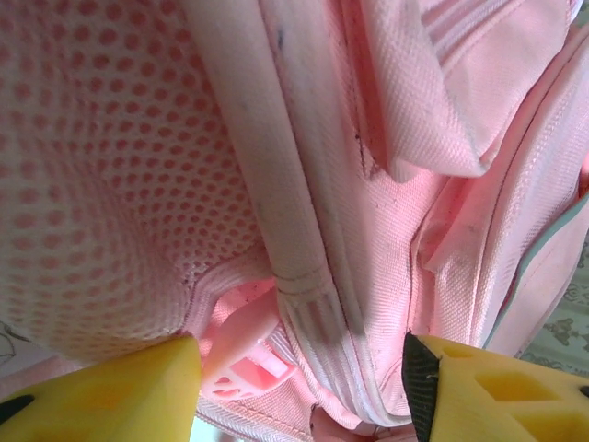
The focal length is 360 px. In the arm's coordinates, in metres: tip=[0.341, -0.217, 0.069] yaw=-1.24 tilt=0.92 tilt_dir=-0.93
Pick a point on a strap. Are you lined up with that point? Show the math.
Strap: at (277, 184)
Going straight down, the gripper lands at: (302, 351)
Offset right in the image: about -0.015 m
Offset up in the image: about 0.046 m
Image right, in the arm's axes = (cos(yaw), sin(yaw)) = (cos(-1.24), sin(-1.24)) = (0.325, -0.946)
Image up, in the arm's axes = (-sin(yaw), cos(yaw)) = (0.946, 0.325)
Move = offset right * image right + offset up * image up = -0.015 * (0.325, -0.946) + 0.046 * (0.946, 0.325) = (0.039, 0.029) m
Goal = tip + move = (0.341, -0.217) + (0.039, 0.029) = (0.380, -0.188) m
Distance to move = sqrt(0.039^2 + 0.029^2) = 0.049 m
Lined up (within 0.02 m)? 0.049 >= 0.02, so no
